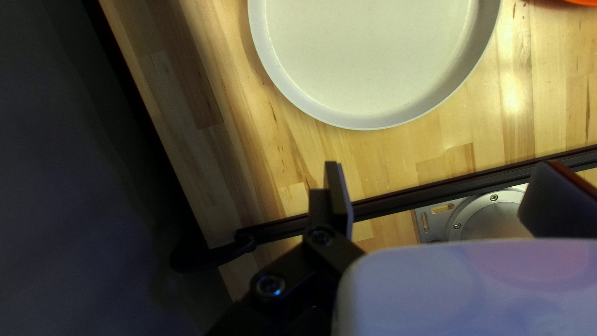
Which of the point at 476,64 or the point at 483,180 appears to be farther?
the point at 483,180

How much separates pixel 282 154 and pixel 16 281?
0.290 metres

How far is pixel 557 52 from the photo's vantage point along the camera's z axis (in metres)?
0.358

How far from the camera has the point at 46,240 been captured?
34.5cm

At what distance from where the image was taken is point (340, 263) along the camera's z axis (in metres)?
0.093

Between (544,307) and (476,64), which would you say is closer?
(544,307)

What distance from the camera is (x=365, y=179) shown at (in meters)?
0.419

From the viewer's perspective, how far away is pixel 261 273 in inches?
3.76

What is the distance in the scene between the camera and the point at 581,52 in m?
0.357

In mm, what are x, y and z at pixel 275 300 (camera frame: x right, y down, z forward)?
(-6, 34, 90)

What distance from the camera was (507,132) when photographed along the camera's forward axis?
0.391m

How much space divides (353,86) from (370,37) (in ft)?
0.176

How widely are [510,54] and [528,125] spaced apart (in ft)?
0.283

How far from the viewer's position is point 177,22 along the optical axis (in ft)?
1.179

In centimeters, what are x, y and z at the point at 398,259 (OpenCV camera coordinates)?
(2.3, 1.9, 7.6)

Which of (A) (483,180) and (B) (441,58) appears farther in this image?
(A) (483,180)

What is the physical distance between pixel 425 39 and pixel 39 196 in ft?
1.445
